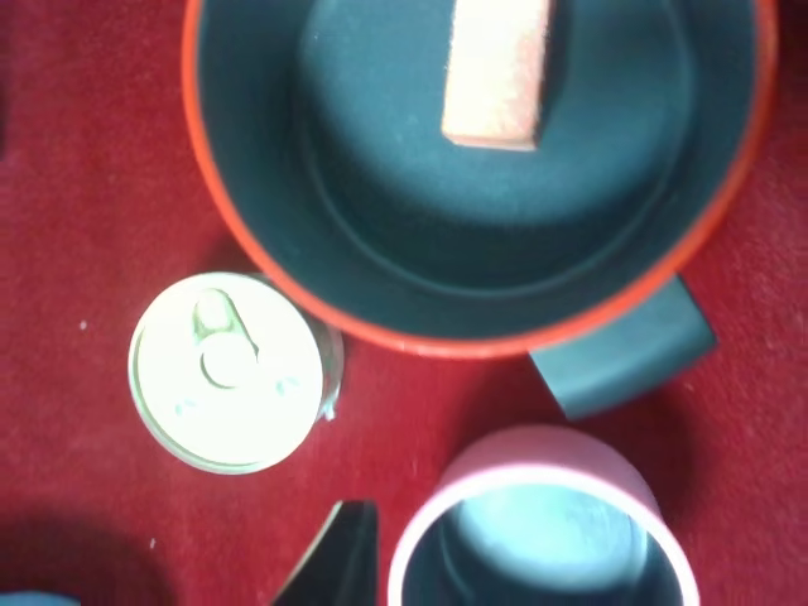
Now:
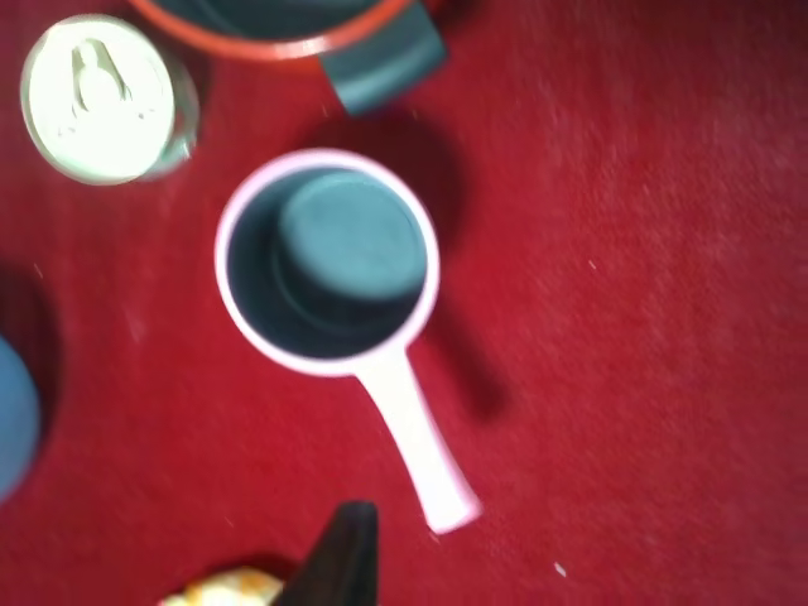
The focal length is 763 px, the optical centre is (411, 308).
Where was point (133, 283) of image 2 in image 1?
[264, 559]
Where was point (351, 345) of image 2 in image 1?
out of view
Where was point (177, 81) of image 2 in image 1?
[324, 342]
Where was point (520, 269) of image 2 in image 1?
[778, 567]
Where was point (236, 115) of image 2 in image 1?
[390, 360]
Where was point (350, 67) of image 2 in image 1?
[569, 359]
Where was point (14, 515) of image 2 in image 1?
out of view
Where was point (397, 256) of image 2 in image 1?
[605, 545]
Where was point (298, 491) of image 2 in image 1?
out of view
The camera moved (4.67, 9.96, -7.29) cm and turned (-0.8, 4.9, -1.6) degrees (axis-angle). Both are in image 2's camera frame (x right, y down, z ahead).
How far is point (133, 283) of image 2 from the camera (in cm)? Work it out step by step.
Same point in image 1: (264, 559)
Lens distortion: small
Corrected for the turn = (264, 559) rotated by (0.8, -4.9, 1.6) degrees = (189, 547)
Shift in y = 547 - 283 = 264 px
Pixels from centre = 547 - 308 = 239 px
Depth = (focal length * move down - pixels from centre * move ahead) / shift = (763 * 9.96 - 239 * (-7.29)) / 264 = (7599.48 - (-1742.31)) / 264 = 9341.79 / 264 = 35.4 cm
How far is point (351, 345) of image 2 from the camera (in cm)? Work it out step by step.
Same point in image 1: out of view, so can't triangulate
Depth ≈ 31.4 cm
